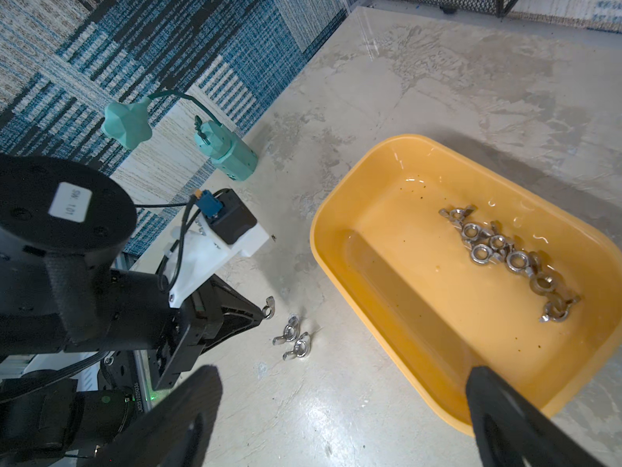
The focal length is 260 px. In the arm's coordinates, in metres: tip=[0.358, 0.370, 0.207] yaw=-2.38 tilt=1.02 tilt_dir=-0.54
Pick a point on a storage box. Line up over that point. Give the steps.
Storage box: at (322, 251)
Spot straight below the gripper: (410, 386)
Error right in the image ≈ -0.084 m
Error up in the image ≈ 0.120 m
Image right, in the arm's axes = (cos(yaw), sin(yaw)) = (cos(-2.38), sin(-2.38)) = (-0.724, -0.690)
Image up, in the arm's axes = (-sin(yaw), cos(yaw)) = (0.690, -0.724)
Move = error right × image right + error up × image up = -0.084 × (-0.724, -0.690) + 0.120 × (0.690, -0.724) = (0.144, -0.029) m
Goal = tip + move = (0.358, 0.370) + (0.144, -0.029) = (0.502, 0.341) m
Length of the move = √(0.144² + (-0.029)²) = 0.147 m
Lined up to begin with (within 0.02 m)? 0.147 ≥ 0.02, so no
